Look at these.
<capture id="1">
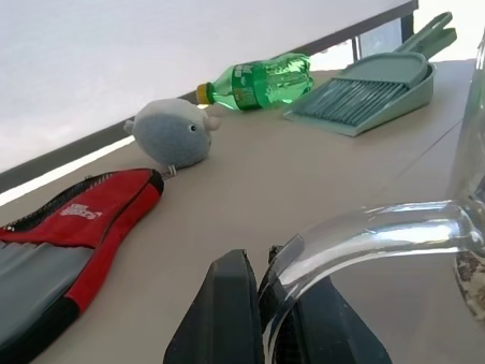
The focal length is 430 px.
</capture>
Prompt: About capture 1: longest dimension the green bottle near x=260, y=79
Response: 14.2 centimetres

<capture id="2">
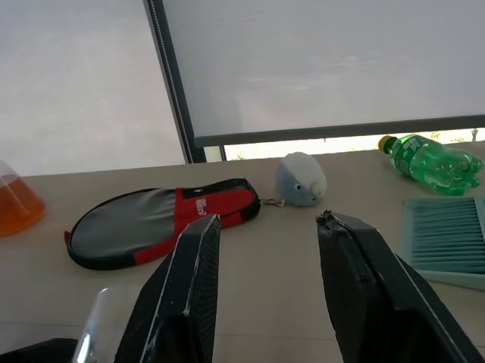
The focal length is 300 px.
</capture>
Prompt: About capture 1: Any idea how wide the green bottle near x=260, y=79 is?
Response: 6.0 centimetres

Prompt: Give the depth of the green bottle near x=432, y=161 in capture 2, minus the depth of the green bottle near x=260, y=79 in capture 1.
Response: -14.2 centimetres

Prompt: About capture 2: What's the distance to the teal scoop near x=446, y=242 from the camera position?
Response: 31.1 centimetres

